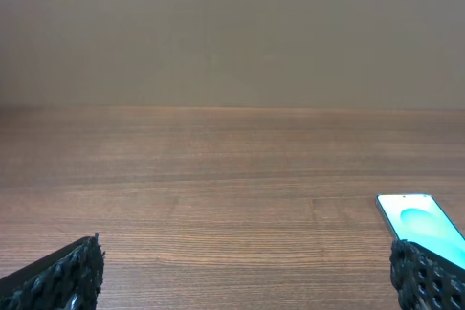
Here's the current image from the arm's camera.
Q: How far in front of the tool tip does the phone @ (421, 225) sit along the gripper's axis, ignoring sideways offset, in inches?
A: Approx. 7.7 in
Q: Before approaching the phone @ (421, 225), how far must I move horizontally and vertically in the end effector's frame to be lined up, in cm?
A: Right 18.5 cm, down 15.5 cm
